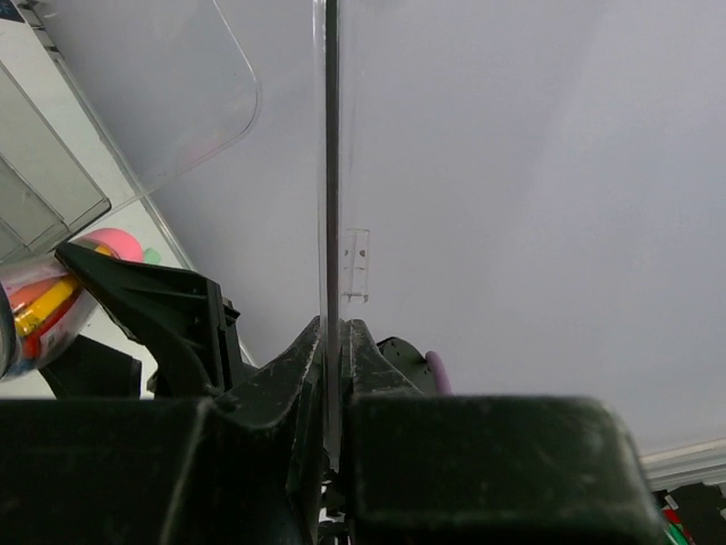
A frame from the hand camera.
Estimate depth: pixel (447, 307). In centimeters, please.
69.4 centimeters
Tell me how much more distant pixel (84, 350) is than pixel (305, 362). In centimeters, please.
15.6 centimeters
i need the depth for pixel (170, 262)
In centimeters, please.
64.1 centimeters
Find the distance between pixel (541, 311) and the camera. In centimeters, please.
67.5 centimeters
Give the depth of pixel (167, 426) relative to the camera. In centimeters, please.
3.3 centimeters
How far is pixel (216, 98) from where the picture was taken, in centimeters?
62.8 centimeters
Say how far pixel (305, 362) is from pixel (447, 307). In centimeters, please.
61.4 centimeters
